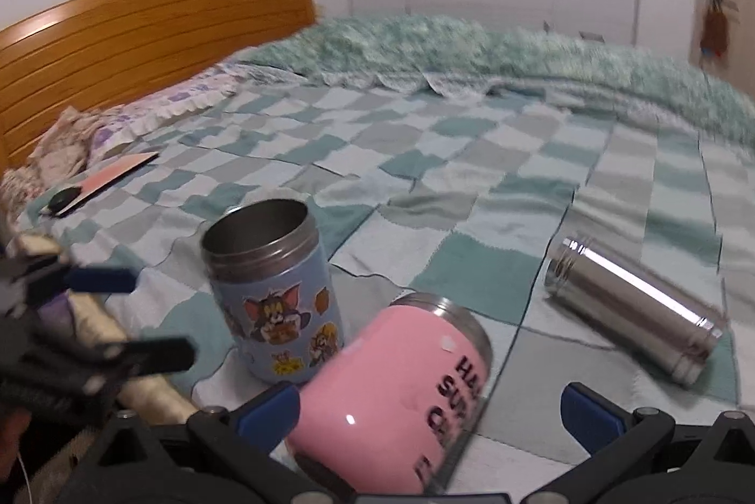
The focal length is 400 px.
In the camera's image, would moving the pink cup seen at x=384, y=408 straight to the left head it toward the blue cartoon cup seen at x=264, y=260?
yes
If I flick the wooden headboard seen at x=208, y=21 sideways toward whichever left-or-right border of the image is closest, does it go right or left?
left
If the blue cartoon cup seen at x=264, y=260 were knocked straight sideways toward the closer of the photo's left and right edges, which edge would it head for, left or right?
left
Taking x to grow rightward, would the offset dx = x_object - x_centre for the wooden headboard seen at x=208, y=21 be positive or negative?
negative
